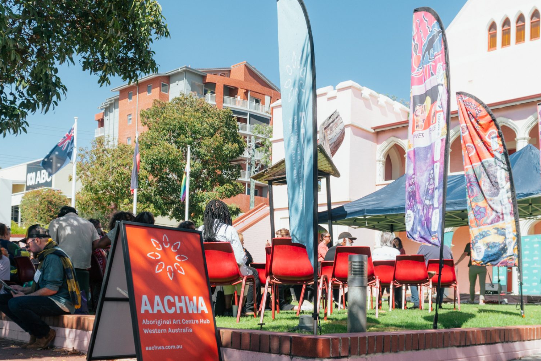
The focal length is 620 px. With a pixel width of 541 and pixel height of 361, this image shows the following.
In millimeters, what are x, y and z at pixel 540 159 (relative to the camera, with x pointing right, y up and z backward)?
(4639, 361, -10630)

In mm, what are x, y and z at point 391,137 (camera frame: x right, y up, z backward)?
(5233, 1842, -26653)

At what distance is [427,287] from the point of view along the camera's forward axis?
38.1 ft

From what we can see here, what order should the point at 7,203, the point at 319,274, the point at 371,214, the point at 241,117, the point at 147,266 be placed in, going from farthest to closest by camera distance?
the point at 241,117, the point at 7,203, the point at 371,214, the point at 319,274, the point at 147,266

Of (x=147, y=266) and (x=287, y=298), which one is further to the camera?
(x=287, y=298)

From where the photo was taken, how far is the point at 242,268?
281 inches

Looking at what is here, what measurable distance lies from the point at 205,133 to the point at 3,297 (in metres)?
31.6

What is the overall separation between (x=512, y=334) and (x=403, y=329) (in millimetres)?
1454

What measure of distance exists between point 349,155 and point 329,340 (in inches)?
853

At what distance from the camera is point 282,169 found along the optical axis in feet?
41.5

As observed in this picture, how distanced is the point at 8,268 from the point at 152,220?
6.65 ft

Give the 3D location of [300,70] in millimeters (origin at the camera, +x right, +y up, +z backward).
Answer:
(273, 1010, -5695)

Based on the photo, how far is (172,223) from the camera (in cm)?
4977

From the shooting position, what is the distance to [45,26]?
8070mm

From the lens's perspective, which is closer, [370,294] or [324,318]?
[324,318]

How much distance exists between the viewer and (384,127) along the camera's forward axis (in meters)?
26.7

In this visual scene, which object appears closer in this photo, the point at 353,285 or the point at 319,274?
the point at 353,285

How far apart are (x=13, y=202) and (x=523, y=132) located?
184 ft

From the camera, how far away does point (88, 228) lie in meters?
7.72

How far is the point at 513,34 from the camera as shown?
27.6 m

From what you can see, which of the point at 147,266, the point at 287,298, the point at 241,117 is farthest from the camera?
the point at 241,117

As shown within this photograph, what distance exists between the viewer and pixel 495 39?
28344 mm

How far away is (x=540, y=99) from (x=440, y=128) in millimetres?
17954
